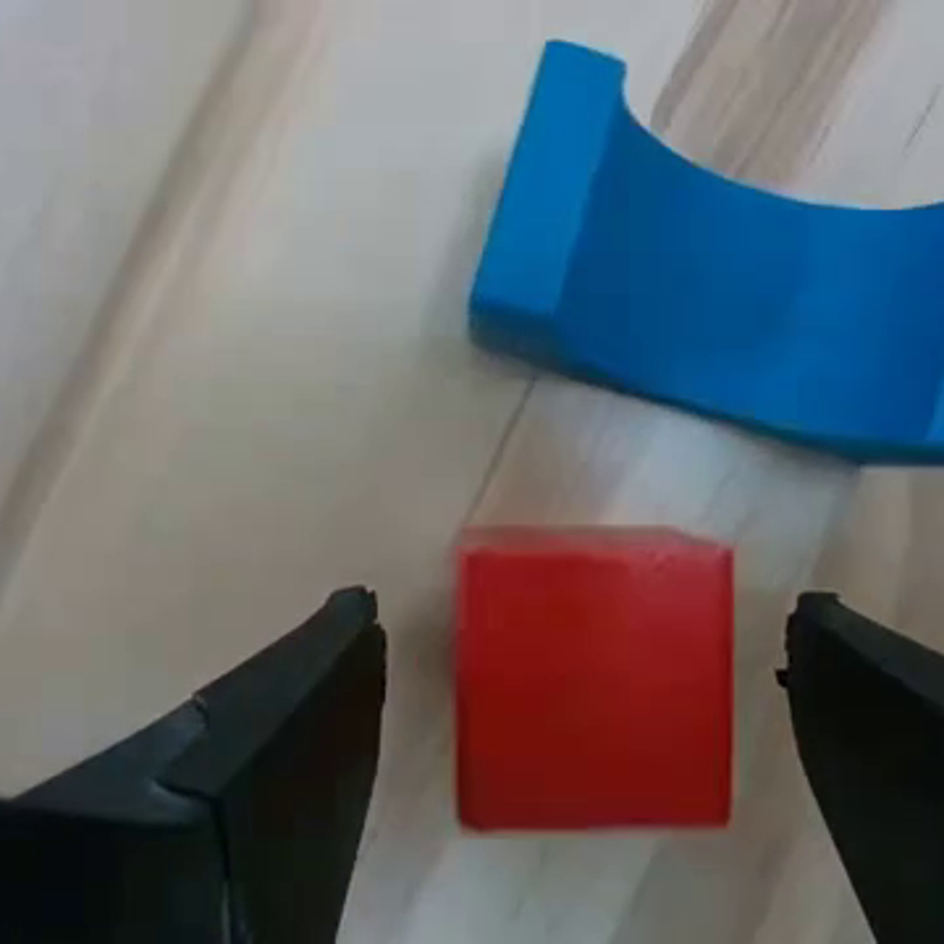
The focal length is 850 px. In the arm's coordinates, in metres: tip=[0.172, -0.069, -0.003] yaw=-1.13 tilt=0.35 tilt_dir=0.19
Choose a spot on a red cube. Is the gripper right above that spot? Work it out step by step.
Red cube: at (593, 677)
Where the gripper would land: (588, 628)
Offset right in the picture ≈ -0.004 m
Offset up in the picture ≈ -0.001 m
Picture right, in the arm's axes = (cos(yaw), sin(yaw)) = (cos(-1.13), sin(-1.13)) = (0.427, -0.904)
Picture up, in the arm's axes = (-sin(yaw), cos(yaw)) = (0.904, 0.427)
Move = offset right * picture right + offset up * picture up = -0.004 * (0.427, -0.904) + (-0.001) * (0.904, 0.427) = (-0.003, 0.003) m
New position = tip + move = (0.172, -0.069) + (-0.003, 0.003) = (0.169, -0.066) m
Length of the move = sqrt((-0.003)^2 + 0.003^2) = 0.004 m
Lined up (within 0.02 m)? 0.004 < 0.02, so yes
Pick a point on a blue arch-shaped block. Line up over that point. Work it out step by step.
Blue arch-shaped block: at (767, 263)
Where the gripper would land: (588, 628)
Offset right in the picture ≈ 0.020 m
Offset up in the picture ≈ 0.045 m
Picture right, in the arm's axes = (cos(yaw), sin(yaw)) = (cos(-1.13), sin(-1.13)) = (0.427, -0.904)
Picture up, in the arm's axes = (-sin(yaw), cos(yaw)) = (0.904, 0.427)
Move = offset right * picture right + offset up * picture up = 0.020 * (0.427, -0.904) + 0.045 * (0.904, 0.427) = (0.049, 0.001) m
New position = tip + move = (0.172, -0.069) + (0.049, 0.001) = (0.221, -0.068) m
Length of the move = sqrt(0.049^2 + 0.001^2) = 0.049 m
Lined up to begin with (within 0.02 m)? 0.049 >= 0.02, so no
